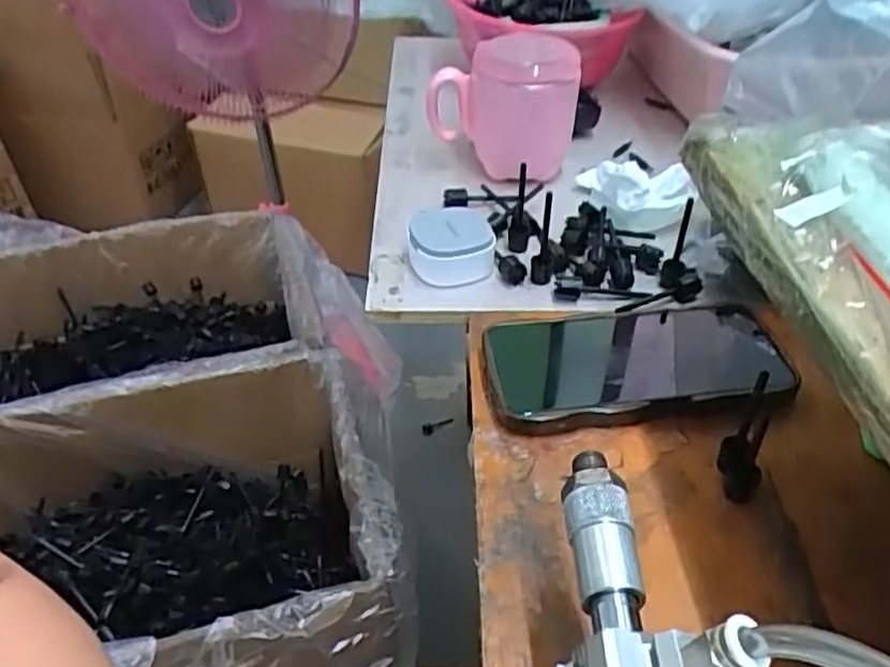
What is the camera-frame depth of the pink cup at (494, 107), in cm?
55.0
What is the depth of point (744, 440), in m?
0.344
